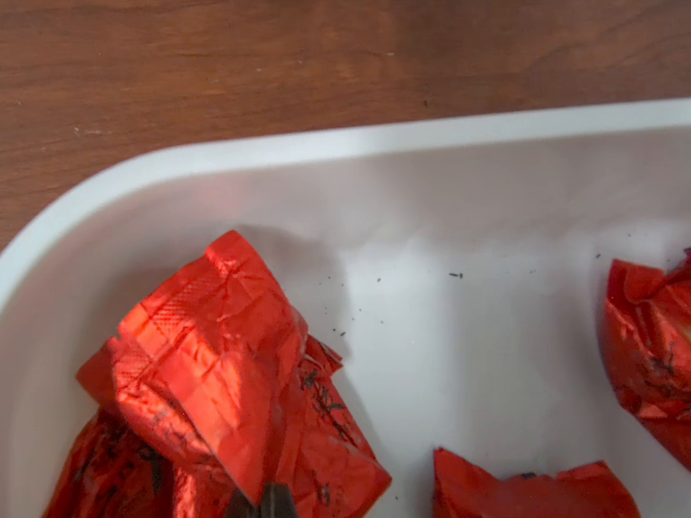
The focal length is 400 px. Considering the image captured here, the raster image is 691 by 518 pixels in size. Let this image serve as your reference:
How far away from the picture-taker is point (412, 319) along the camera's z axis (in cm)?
13.9

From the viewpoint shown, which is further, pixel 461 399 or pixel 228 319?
pixel 461 399

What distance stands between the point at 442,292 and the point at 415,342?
18 millimetres

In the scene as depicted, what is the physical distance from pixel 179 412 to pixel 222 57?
0.365 ft

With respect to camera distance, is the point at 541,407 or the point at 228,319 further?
the point at 541,407

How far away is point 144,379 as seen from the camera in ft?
0.261

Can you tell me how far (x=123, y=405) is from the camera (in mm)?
79

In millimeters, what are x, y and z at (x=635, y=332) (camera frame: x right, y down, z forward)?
(88, 22, 146)

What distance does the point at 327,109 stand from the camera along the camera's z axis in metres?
0.144

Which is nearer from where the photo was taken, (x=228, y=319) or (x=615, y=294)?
(x=228, y=319)

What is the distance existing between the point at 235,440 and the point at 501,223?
0.106 meters

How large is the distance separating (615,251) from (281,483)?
138 mm

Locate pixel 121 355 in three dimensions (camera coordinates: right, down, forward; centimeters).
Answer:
(-4.9, 2.0, 7.9)

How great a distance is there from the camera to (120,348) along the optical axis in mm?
79

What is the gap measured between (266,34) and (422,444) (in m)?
0.139

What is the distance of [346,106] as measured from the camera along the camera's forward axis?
14.7 centimetres

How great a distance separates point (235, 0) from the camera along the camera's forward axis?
142 mm

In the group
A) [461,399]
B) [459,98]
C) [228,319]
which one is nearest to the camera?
[228,319]

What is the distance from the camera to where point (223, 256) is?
0.308 feet

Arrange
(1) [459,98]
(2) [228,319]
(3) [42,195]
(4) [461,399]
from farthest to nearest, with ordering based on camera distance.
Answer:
(1) [459,98] → (4) [461,399] → (3) [42,195] → (2) [228,319]

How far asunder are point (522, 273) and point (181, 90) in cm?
13.0

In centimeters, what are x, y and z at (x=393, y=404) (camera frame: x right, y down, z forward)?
(1.4, 4.4, 13.2)

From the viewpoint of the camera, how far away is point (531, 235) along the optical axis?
151 millimetres
